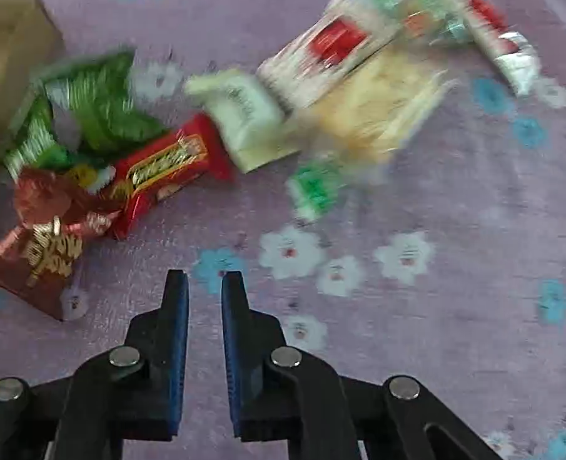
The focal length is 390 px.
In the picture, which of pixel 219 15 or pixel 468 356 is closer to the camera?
pixel 468 356

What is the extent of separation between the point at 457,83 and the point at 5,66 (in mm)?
237

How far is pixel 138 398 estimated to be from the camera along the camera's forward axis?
0.227 ft

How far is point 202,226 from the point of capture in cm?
16.6

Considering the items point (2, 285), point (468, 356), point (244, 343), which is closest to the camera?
point (244, 343)

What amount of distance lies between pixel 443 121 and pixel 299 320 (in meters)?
0.12

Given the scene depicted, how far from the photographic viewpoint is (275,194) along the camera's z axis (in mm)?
168

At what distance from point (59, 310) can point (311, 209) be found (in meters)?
0.12

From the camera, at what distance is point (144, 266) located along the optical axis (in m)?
0.16

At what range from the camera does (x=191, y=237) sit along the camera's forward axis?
16.5 cm

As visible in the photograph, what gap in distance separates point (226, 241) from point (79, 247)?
6.3 centimetres

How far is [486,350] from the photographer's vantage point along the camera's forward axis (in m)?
0.15

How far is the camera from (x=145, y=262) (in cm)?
16.2

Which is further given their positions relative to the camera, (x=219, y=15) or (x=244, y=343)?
(x=219, y=15)

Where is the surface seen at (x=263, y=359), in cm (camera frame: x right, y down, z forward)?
(-0.3, 2.9, 8.3)

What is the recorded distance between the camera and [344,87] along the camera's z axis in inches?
6.12

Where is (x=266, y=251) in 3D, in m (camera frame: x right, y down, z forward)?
(-0.007, 0.009, 0.163)

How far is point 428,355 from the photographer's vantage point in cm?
15.4

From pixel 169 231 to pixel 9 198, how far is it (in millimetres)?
95

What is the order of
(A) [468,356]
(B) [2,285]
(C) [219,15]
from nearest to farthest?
(B) [2,285]
(A) [468,356]
(C) [219,15]

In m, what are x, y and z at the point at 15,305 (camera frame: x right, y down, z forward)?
(-0.130, 0.042, 0.156)

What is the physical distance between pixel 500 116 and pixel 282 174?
0.12 m

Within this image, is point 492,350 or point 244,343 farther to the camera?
point 492,350
